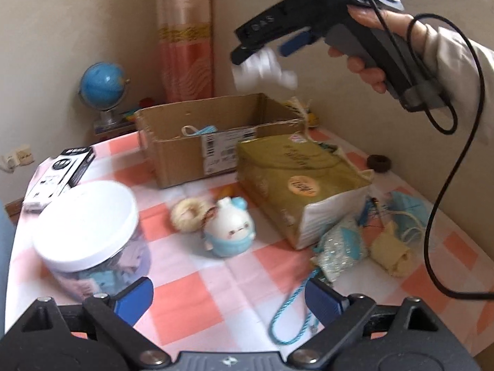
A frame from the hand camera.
If pixel rows were numbered from the bottom of the photo upward, which of the white-and-blue plush toy or the gold tissue pack would sit on a higher-numbered row?
A. the gold tissue pack
B. the white-and-blue plush toy
A.
If this photo were flipped upside down, would the globe appear above the fluffy scrunchie?
A. no
B. yes
A.
A scanner reads this picture one horizontal line at a time, beginning with the top line. Which of the white-lidded jar or the globe does it reach first?
A. the white-lidded jar
B. the globe
B.
Would a gripper starting at the left edge of the image have less or more risk of hitting the sequinned pouch than one at the right edge?
A. more
B. less
B.
When the globe is pulled away from the fluffy scrunchie, which side of the globe goes last, right or left?
A. left
B. right
B.
Dragging both straight at the camera, does the globe reach it after the gold tissue pack?
A. yes
B. no
A.
